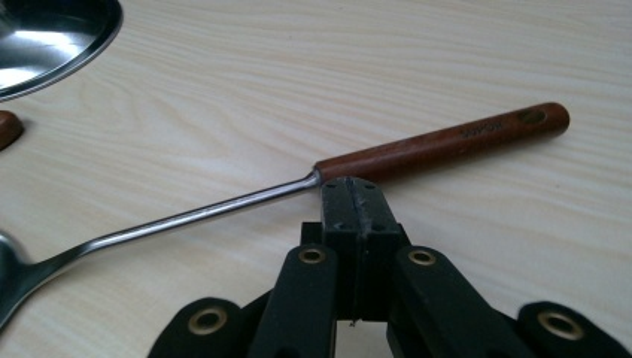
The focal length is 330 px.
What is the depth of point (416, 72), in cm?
19.8
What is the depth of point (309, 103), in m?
0.19
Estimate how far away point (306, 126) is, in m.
0.18
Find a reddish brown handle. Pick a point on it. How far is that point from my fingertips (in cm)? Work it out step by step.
Where the fingertips would meet: pixel (341, 197), depth ≈ 11.2 cm
Reddish brown handle: pixel (418, 152), depth ≈ 14.4 cm
Forward = object depth - fingertip depth = 14.4 - 11.2 = 3.2 cm
Right of the fingertips ≈ 3.7 cm
Down from the fingertips ≈ -1.8 cm
Distance = √(forward² + right² + down²) = √(3.2² + 3.7² + (-1.8)²) = 5.2 cm
